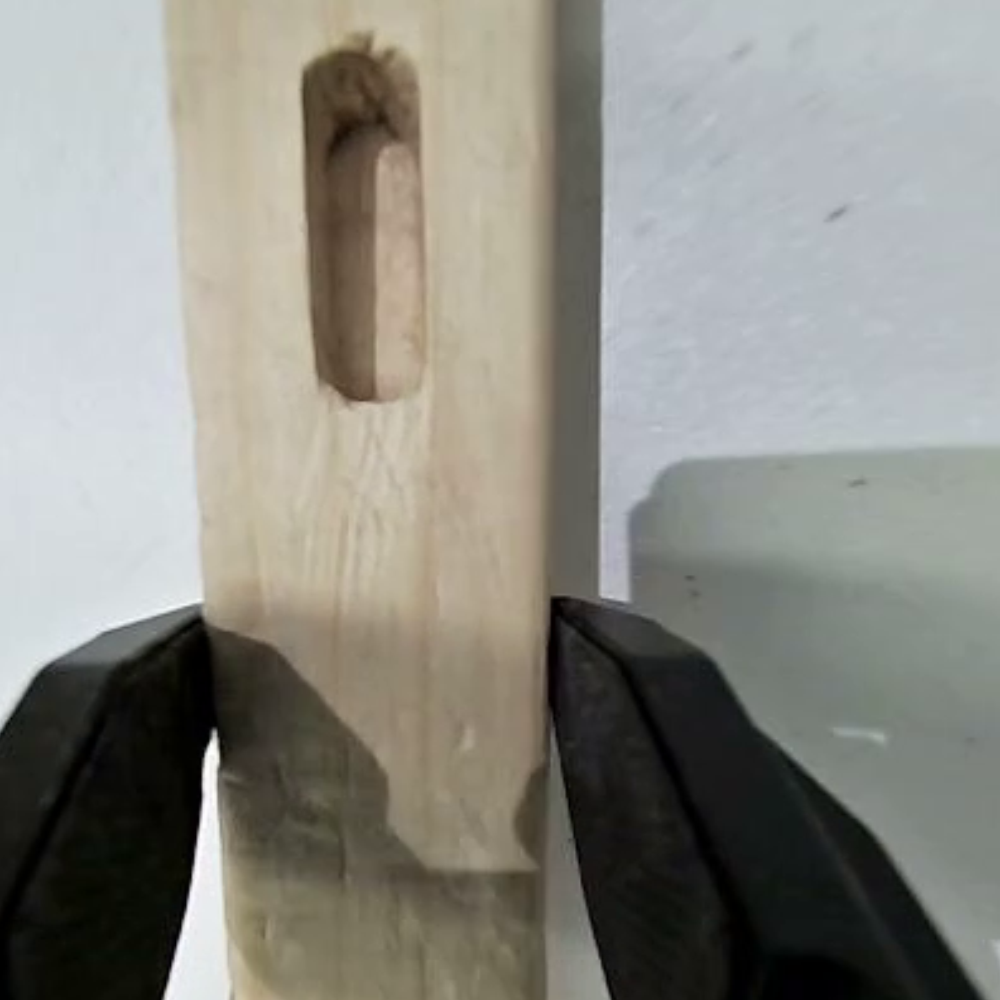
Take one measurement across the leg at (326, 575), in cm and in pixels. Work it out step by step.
True size ≈ 3.9 cm
Endpoints: (203, 575), (546, 575)
Size in the image = 546 - 203 = 343 px
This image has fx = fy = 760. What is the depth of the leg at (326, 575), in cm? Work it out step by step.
Distance = focal length · true size / size in the image = 760 · 3.9 / 343 = 8.6 cm
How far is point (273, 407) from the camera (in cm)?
8.5
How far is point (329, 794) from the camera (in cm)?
9.0
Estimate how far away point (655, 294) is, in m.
0.10
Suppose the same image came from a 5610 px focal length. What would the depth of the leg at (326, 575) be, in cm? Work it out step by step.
Distance = focal length · true size / size in the image = 5610 · 3.9 / 343 = 63.8 cm
